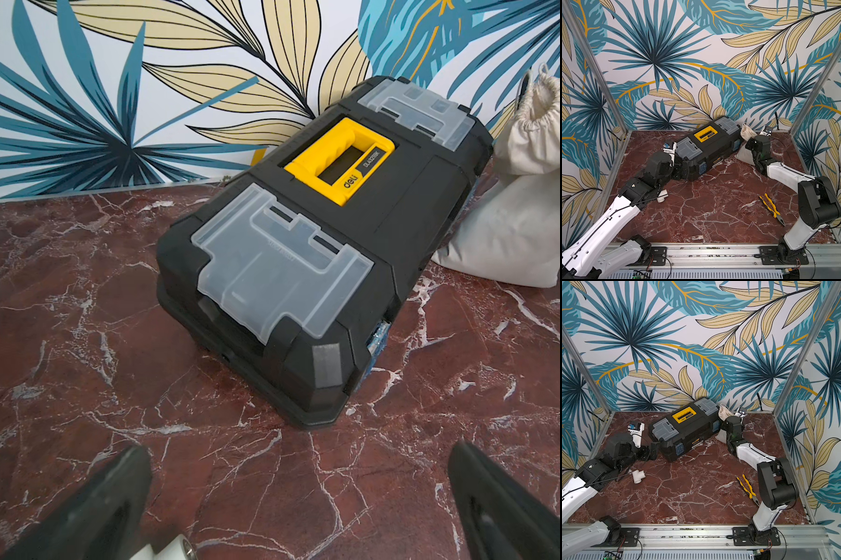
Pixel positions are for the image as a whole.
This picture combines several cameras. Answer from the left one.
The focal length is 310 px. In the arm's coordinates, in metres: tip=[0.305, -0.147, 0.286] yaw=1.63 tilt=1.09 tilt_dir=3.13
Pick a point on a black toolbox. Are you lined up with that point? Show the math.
Black toolbox: pixel (311, 271)
Going straight down, the gripper lands at: (259, 498)
Gap right in the picture ≈ 0.023 m
Gap up in the picture ≈ 0.132 m
Picture right, in the arm's axes = (cos(yaw), sin(yaw)) = (cos(1.63), sin(1.63)) = (-0.059, 0.998)
Picture up, in the arm's axes = (-sin(yaw), cos(yaw)) = (-0.998, -0.059)
Move = gap right × picture right + gap up × picture up = 0.023 × (-0.059, 0.998) + 0.132 × (-0.998, -0.059) = (-0.133, 0.015) m
Goal = tip + move = (0.305, -0.147) + (-0.133, 0.015) = (0.172, -0.132) m
Distance to move = √((-0.133)² + 0.015²) = 0.134 m
Lined up (within 0.02 m)? 0.134 ≥ 0.02, so no
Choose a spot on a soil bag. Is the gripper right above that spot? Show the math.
Soil bag: pixel (529, 218)
Going straight down, the gripper lands at: (259, 498)
Gap right in the picture ≈ 0.306 m
Gap up in the picture ≈ 0.267 m
Picture right, in the arm's axes = (cos(yaw), sin(yaw)) = (cos(1.63), sin(1.63)) = (-0.059, 0.998)
Picture up, in the arm's axes = (-sin(yaw), cos(yaw)) = (-0.998, -0.059)
Move = gap right × picture right + gap up × picture up = 0.306 × (-0.059, 0.998) + 0.267 × (-0.998, -0.059) = (-0.285, 0.290) m
Goal = tip + move = (0.305, -0.147) + (-0.285, 0.290) = (0.020, 0.143) m
Distance to move = √((-0.285)² + 0.290²) = 0.407 m
Lined up (within 0.02 m)? 0.407 ≥ 0.02, so no
